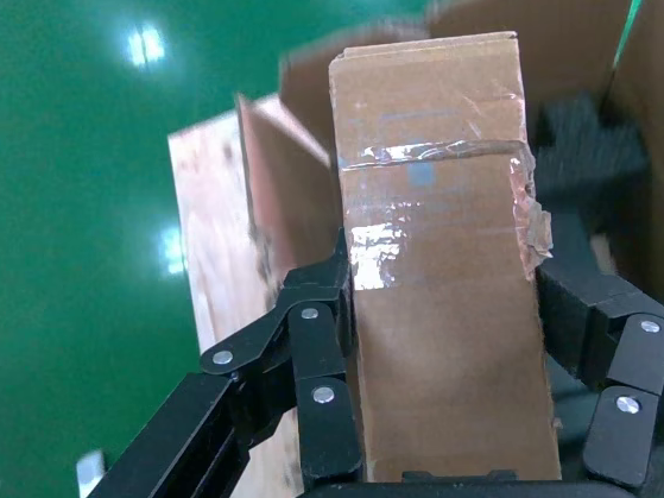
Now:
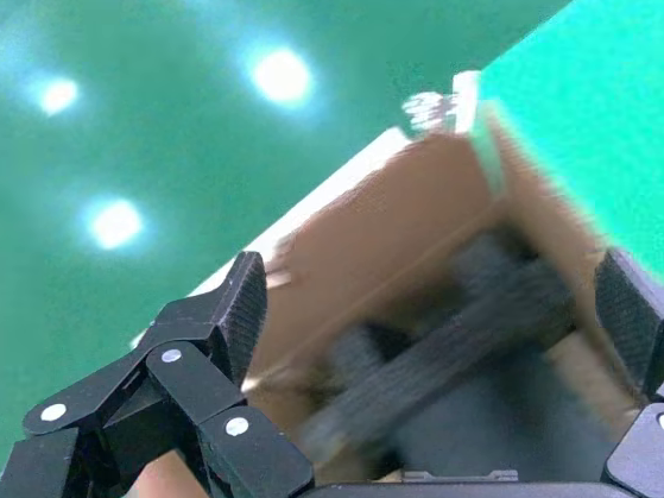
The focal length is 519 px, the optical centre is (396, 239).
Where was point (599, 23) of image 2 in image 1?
out of view
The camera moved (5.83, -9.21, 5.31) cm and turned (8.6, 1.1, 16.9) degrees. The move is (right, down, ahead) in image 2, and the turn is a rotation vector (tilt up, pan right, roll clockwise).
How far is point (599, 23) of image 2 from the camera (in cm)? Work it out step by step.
In image 1: out of view, so can't triangulate
Depth by eye ≈ 46.8 cm
